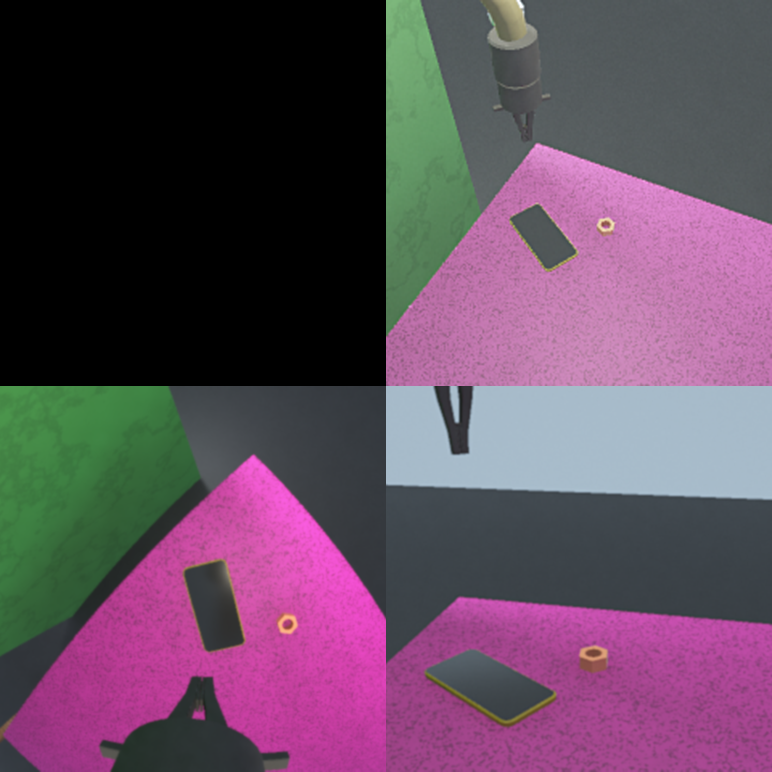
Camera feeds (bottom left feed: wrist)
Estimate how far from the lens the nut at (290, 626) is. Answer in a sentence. Relative to the camera, the nut at (290, 626) sits at a depth of 16.3 inches.
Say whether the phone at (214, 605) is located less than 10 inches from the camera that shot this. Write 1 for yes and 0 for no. 0
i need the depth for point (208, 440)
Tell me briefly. The z-distance from the camera to point (208, 440) is 48.2 inches.
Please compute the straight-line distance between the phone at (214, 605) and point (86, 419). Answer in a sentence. In the real scene, the phone at (214, 605) and point (86, 419) are separated by 16.0 inches, point to point.
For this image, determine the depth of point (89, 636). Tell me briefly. Point (89, 636) lies at roughly 18.5 inches from the camera.
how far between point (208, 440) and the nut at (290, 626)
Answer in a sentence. The estimated distance from the nut at (290, 626) to point (208, 440) is 46.2 inches.
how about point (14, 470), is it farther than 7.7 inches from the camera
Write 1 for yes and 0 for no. 1
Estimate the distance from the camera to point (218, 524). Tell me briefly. The camera is separated from point (218, 524) by 16.1 inches.
